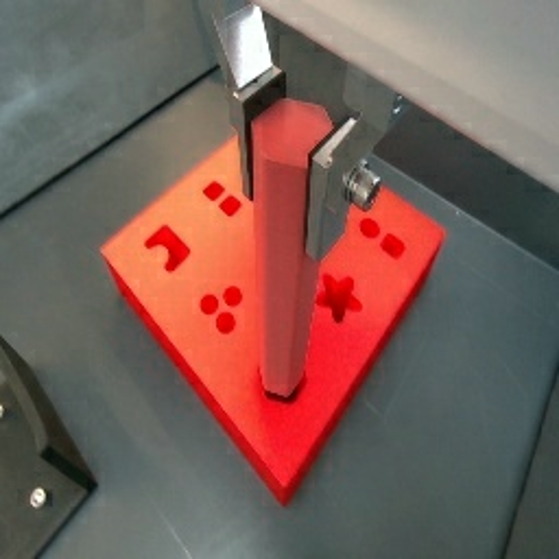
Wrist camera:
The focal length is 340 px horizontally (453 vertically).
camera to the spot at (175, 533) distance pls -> 9.7 inches.
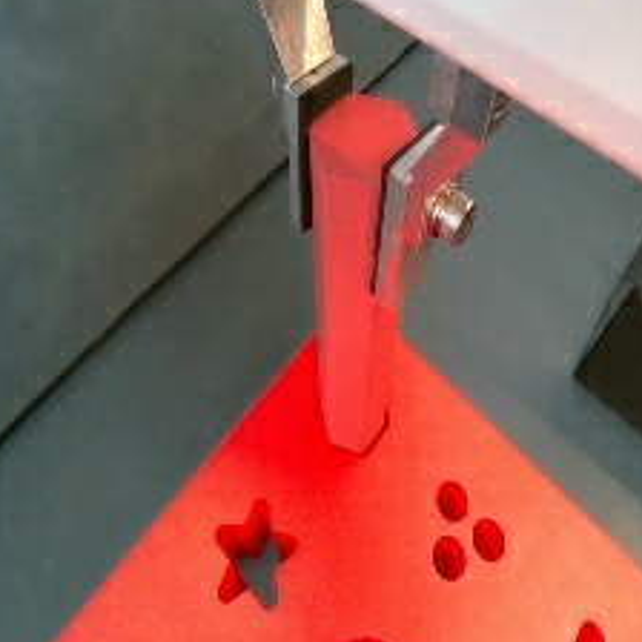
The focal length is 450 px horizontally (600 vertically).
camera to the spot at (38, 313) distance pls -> 11.1 inches.
